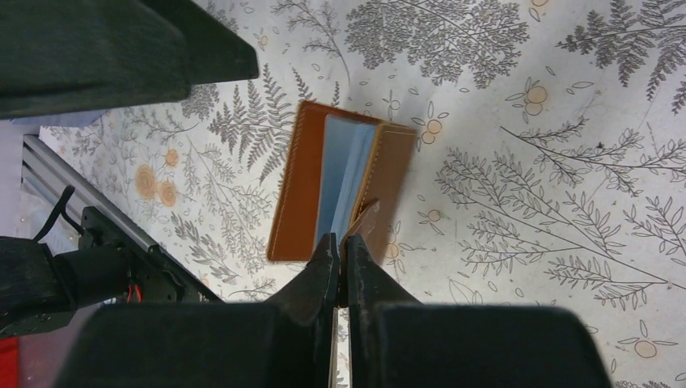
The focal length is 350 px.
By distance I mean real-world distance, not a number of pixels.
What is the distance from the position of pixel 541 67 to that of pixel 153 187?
1.241 feet

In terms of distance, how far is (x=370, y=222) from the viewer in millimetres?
193

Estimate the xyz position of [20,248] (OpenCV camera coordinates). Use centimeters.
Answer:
(-30.3, 4.7, 32.2)

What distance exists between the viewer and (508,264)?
0.21 meters

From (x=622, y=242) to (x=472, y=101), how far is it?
0.11 meters

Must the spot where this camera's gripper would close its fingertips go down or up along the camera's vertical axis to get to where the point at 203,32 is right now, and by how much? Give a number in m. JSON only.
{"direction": "up", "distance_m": 0.086}

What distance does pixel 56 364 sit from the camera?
556 mm

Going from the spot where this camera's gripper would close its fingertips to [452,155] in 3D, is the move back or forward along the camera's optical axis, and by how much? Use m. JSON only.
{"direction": "forward", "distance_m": 0.075}

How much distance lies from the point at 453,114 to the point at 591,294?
0.13m

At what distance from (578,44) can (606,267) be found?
4.84 inches

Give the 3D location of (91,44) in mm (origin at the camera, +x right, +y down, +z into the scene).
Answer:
(-44, -27, 60)

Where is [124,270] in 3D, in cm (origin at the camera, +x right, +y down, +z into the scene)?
(-25.0, 8.1, 39.0)

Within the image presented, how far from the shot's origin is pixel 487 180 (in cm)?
21.6

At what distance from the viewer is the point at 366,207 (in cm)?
18.4

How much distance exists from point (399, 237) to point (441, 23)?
14.3 cm

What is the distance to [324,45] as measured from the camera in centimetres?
26.2

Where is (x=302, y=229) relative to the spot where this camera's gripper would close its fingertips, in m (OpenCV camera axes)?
(-0.026, 0.001, 0.063)

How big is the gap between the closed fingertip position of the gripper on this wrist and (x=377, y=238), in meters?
0.09

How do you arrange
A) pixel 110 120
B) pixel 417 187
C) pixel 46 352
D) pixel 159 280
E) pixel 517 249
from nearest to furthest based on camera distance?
pixel 517 249 < pixel 417 187 < pixel 159 280 < pixel 110 120 < pixel 46 352

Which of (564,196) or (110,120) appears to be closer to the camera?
(564,196)

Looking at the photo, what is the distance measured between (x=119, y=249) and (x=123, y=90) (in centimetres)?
41.0

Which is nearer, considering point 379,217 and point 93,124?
point 379,217

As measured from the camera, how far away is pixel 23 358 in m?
0.62

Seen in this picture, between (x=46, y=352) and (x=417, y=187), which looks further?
(x=46, y=352)

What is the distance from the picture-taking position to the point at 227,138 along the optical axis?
1.053ft

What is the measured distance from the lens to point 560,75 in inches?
7.58

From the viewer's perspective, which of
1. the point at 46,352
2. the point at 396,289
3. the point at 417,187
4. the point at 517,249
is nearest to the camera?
the point at 396,289
